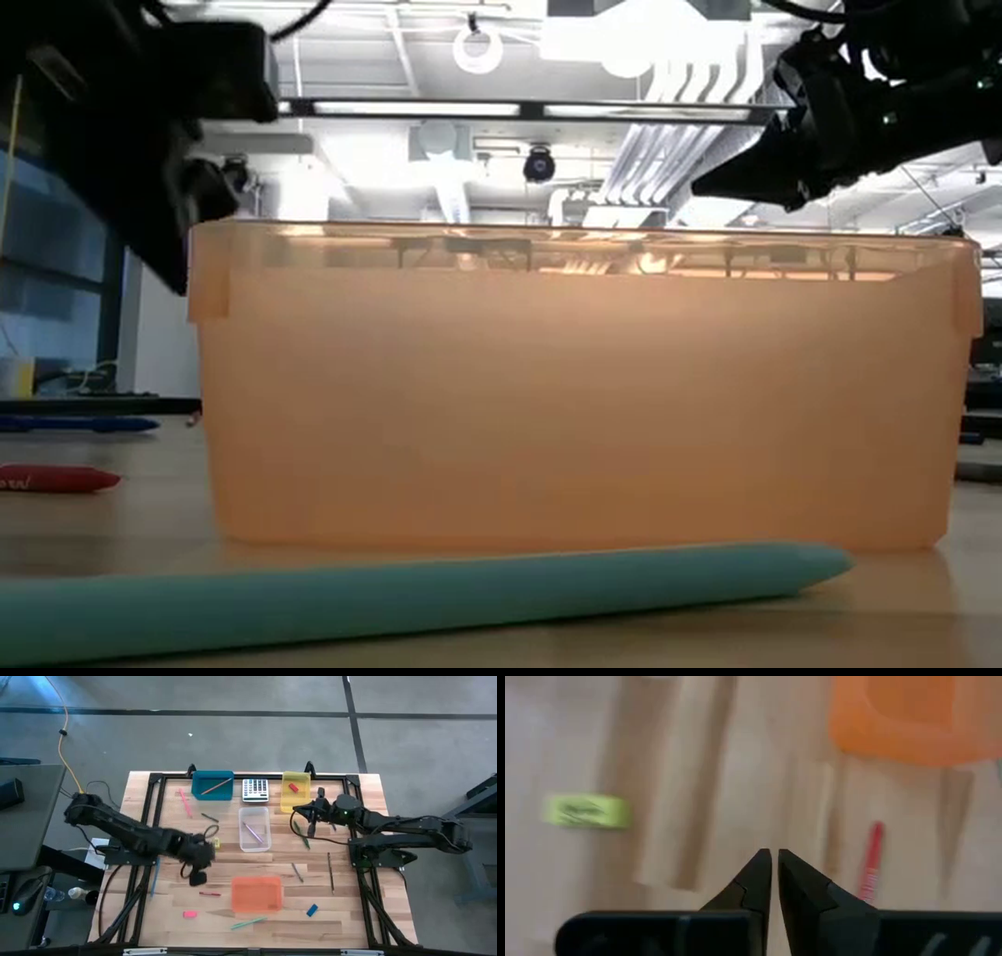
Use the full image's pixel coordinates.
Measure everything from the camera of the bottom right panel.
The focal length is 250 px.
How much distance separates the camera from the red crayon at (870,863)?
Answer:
19.8 cm
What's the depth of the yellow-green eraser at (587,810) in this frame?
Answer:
17.8 cm
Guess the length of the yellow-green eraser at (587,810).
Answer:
5.9 cm
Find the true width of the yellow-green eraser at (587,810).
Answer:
2.4 cm
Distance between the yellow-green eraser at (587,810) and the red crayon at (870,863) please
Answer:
21.6 cm
